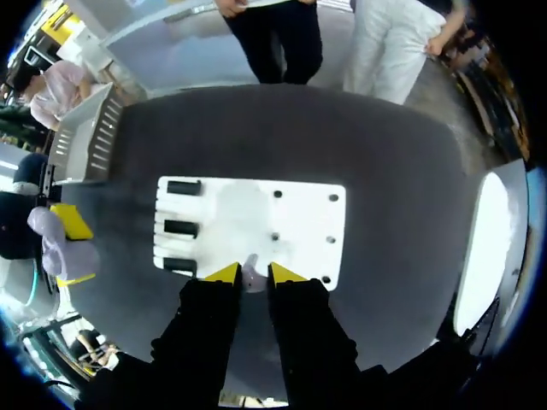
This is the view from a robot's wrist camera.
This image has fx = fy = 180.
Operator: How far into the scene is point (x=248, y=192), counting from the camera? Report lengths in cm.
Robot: 25.5 cm
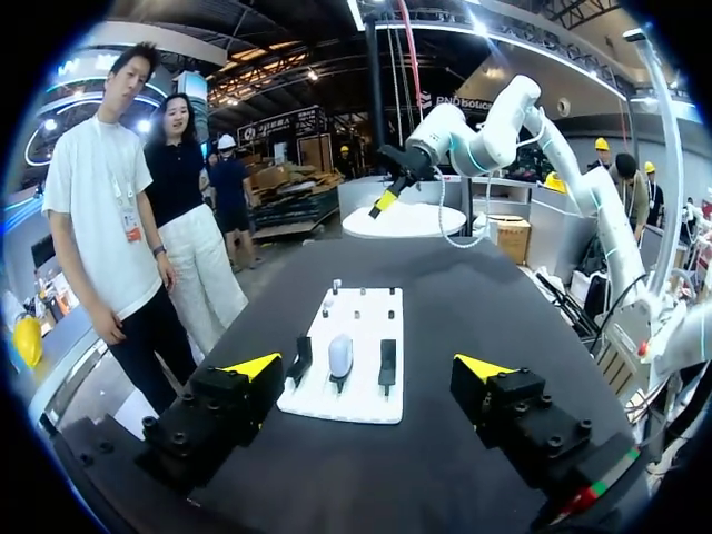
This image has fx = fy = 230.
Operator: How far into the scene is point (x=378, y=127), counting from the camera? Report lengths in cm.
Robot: 253.3 cm
